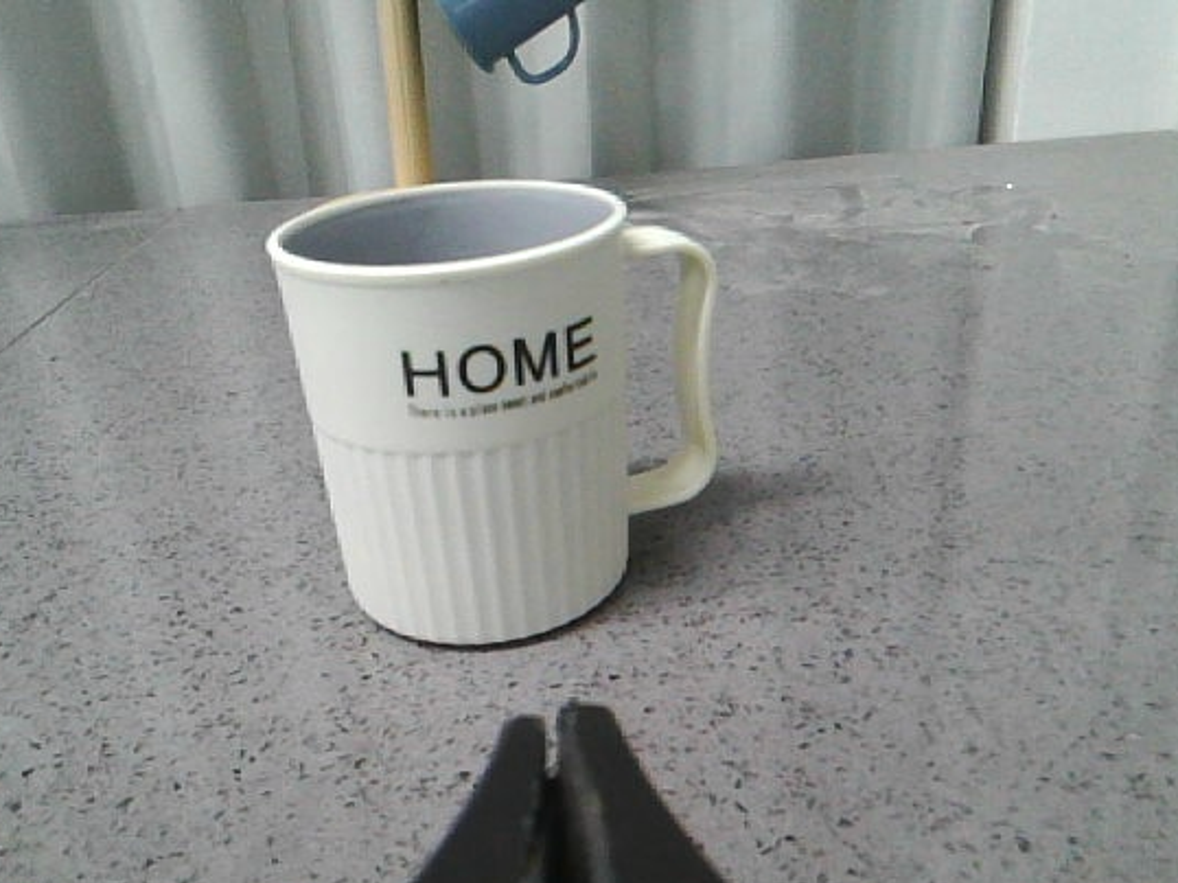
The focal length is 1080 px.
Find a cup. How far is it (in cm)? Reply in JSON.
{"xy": [478, 404], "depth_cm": 23.4}
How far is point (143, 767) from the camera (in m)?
0.237
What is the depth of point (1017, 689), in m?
0.240
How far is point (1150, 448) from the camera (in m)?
0.335
